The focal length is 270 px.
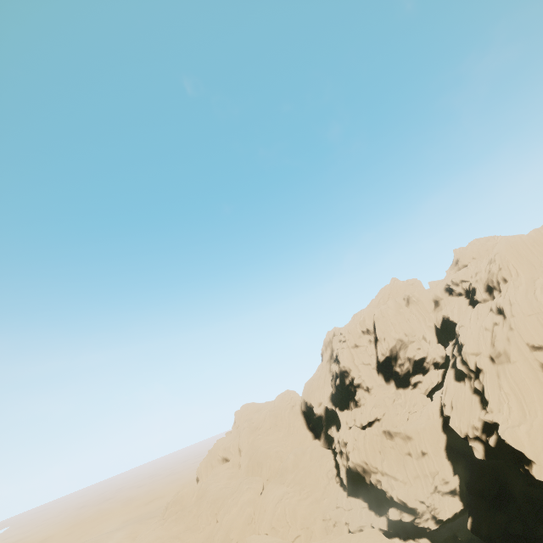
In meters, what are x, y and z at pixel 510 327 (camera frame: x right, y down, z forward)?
(35.87, 8.47, 40.78)

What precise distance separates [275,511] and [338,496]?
13428mm

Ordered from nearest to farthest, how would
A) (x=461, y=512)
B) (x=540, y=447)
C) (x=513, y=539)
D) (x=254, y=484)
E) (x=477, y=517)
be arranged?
(x=540, y=447) → (x=513, y=539) → (x=477, y=517) → (x=461, y=512) → (x=254, y=484)

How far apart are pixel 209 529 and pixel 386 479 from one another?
39.4 m

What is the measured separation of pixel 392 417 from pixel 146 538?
56252 millimetres

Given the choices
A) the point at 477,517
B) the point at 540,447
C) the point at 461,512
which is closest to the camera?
the point at 540,447

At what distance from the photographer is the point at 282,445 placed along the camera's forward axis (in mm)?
75375

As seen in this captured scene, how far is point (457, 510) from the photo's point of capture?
4222 centimetres

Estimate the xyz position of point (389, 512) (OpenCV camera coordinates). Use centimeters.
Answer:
(2067, 4200, 4741)

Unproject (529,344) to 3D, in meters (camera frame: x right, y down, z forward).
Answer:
(36.13, 10.14, 37.97)

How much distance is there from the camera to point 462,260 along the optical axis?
71438 mm

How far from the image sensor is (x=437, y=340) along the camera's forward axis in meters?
65.9

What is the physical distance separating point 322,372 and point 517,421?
49.4 meters

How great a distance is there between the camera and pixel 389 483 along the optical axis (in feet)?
158

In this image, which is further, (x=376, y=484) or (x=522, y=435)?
(x=376, y=484)

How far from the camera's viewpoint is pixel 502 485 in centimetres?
3803

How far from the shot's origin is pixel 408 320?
62.9m

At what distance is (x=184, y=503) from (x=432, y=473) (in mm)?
54573

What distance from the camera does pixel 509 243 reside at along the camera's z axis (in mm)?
50938

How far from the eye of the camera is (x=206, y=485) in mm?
68188

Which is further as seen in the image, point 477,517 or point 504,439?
point 477,517

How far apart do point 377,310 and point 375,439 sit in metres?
25.4

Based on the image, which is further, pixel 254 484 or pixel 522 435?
pixel 254 484
